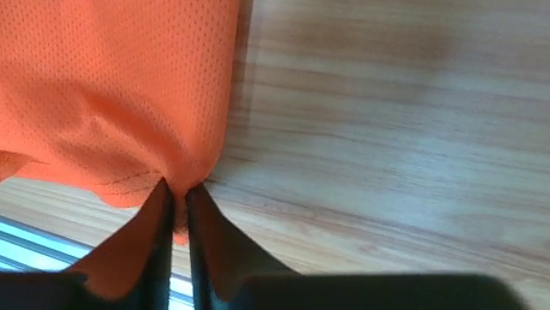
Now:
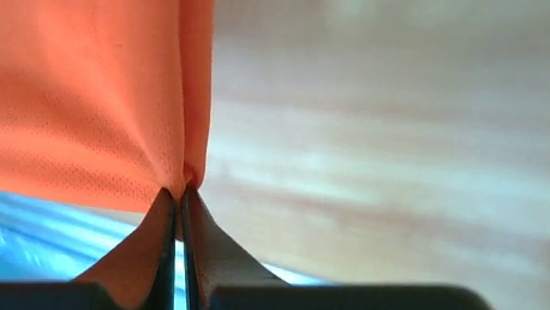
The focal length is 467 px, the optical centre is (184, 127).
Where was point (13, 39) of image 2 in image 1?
out of view
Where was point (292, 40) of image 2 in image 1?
out of view
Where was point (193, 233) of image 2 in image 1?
on the gripper
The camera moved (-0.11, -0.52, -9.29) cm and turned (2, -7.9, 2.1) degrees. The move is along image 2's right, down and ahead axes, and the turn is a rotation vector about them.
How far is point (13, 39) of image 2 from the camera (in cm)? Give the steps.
Same point in image 1: out of view, so can't triangulate
Estimated depth ≈ 18.4 cm
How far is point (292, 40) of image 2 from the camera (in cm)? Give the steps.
Same point in image 1: out of view, so can't triangulate
Estimated depth ≈ 16.9 cm
